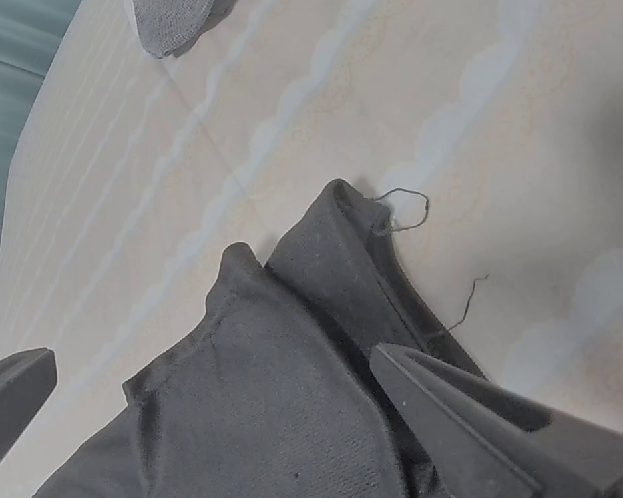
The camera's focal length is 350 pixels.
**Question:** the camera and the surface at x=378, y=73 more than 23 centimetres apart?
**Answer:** Nope

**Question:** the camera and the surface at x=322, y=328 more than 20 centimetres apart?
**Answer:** Nope

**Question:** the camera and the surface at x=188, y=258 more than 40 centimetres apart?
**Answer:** Nope

